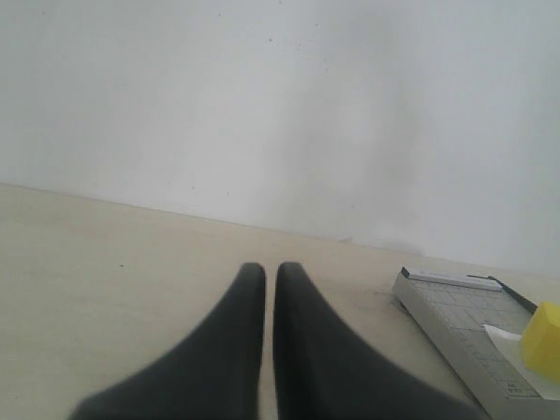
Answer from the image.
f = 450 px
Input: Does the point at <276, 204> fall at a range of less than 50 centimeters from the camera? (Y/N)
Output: N
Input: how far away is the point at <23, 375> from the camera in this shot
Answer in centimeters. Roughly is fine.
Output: Around 36 centimeters.
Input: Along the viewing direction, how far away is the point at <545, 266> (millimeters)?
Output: Maybe 908 millimeters.
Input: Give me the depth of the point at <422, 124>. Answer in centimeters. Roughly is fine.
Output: I'd estimate 71 centimeters.
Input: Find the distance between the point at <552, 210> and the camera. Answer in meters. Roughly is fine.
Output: 0.85 meters or so.
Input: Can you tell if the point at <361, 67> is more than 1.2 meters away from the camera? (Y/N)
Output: N
